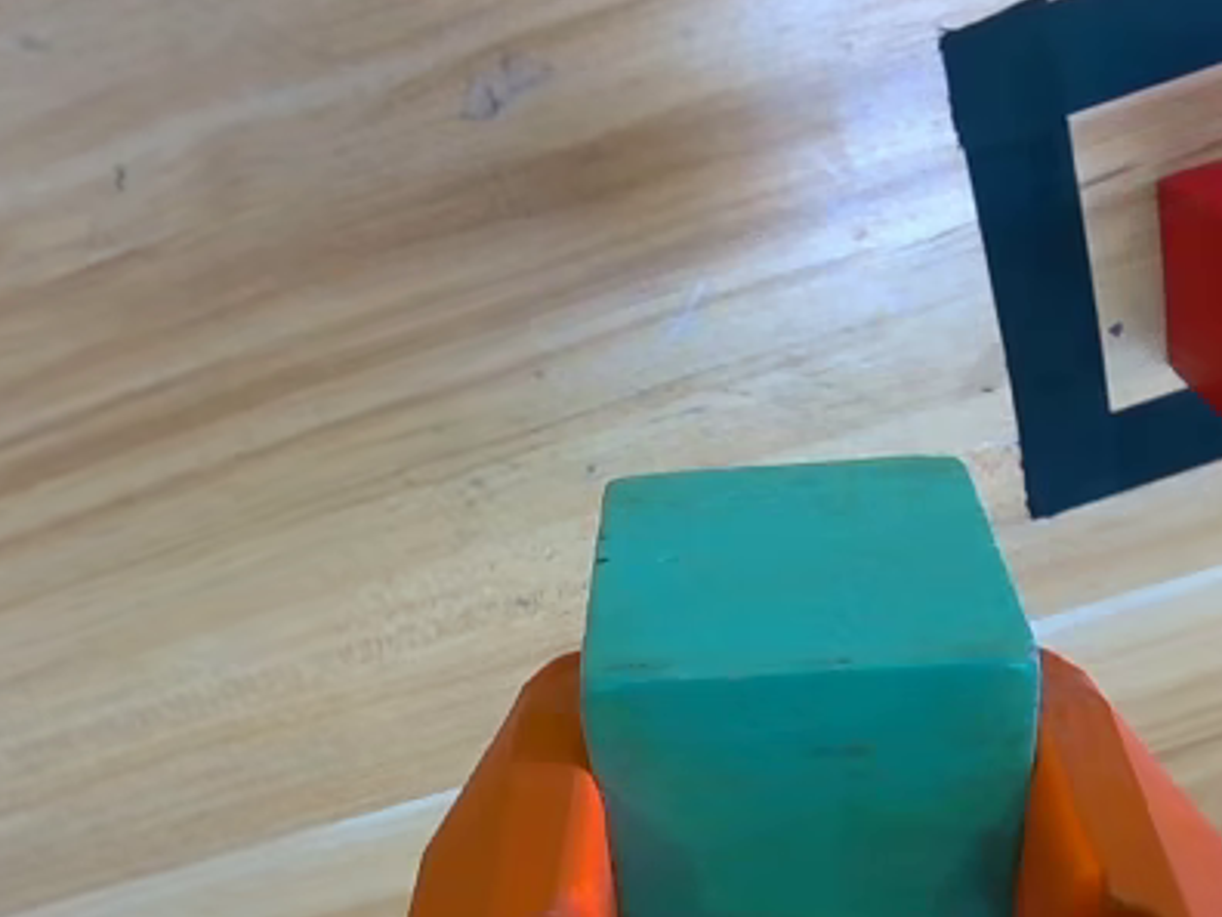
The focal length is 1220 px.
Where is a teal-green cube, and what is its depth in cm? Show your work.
Pixel: (806, 631)
Opposite edges: (588, 736), (1035, 708)
Span in the image = sqrt((1035 - 588)^2 + (736 - 708)^2) = 448 px
Physical span ≈ 4.0 cm
Distance from the camera = focal length * physical span / span in the image = 1220 * 4.0 / 448 = 10.9 cm
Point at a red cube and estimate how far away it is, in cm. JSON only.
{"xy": [1211, 205], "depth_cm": 21.3}
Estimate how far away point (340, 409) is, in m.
0.244
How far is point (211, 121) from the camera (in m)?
0.213
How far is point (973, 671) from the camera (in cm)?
10.6
